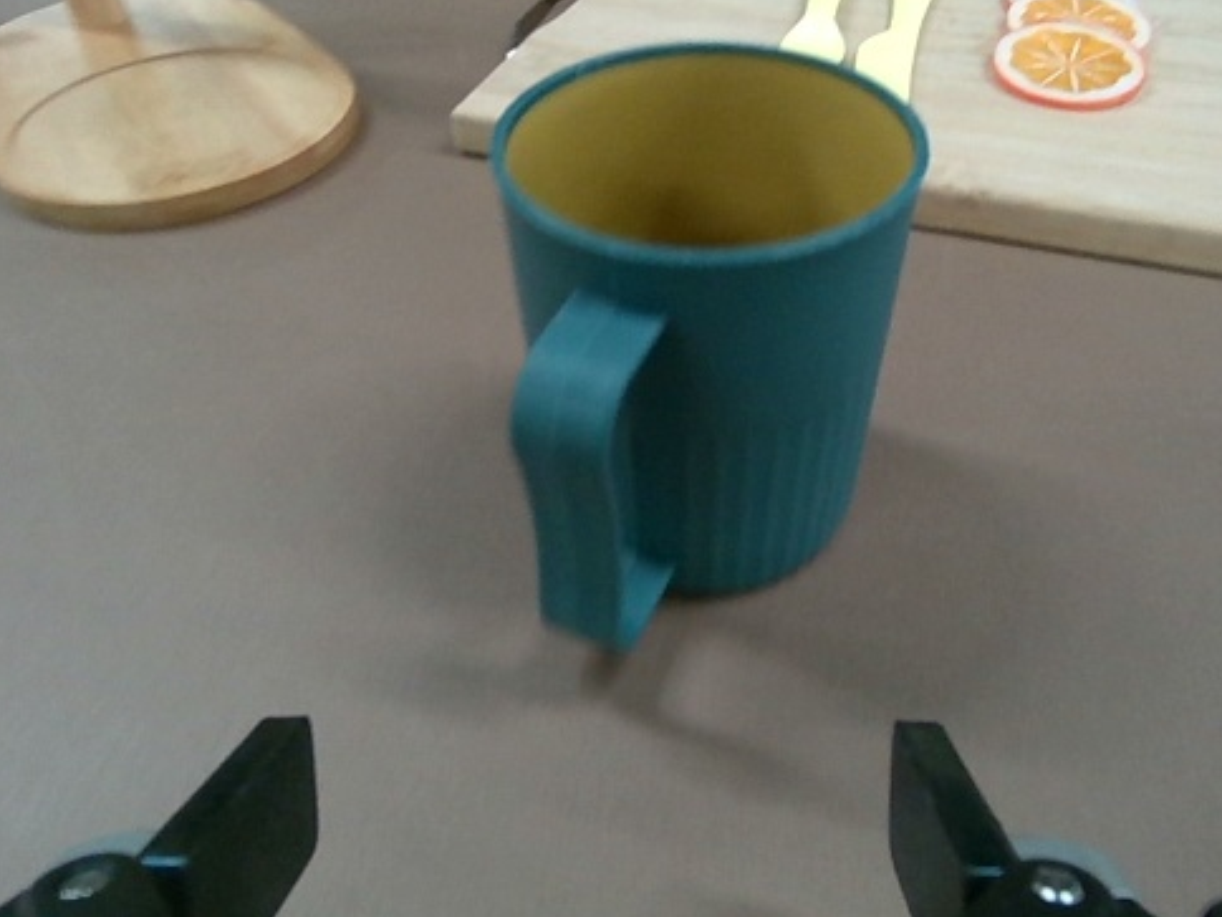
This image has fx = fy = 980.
**Question:** What is the length of the cup at [710, 195] at its widest or tallest, whichever is longer?
**Answer:** ~12.1 cm.

